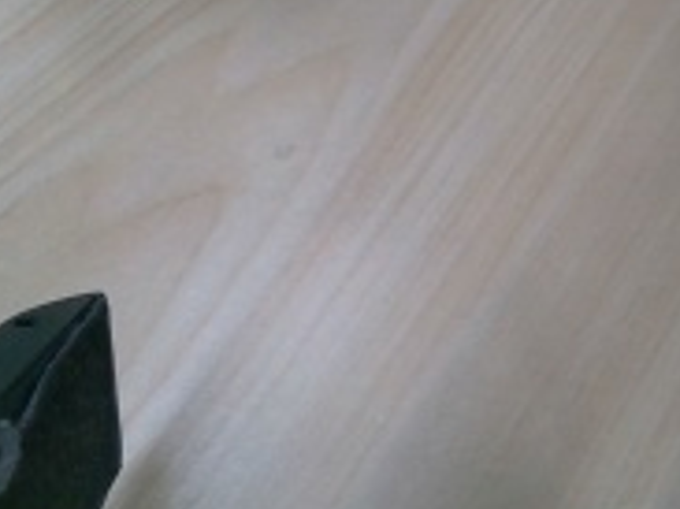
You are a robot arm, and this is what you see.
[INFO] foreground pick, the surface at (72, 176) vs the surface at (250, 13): surface at (72, 176)
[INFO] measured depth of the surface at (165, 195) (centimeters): 14.6
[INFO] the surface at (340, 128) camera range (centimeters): 15.6
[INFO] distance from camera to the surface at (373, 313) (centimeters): 13.8
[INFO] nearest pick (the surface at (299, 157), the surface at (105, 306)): surface at (105, 306)
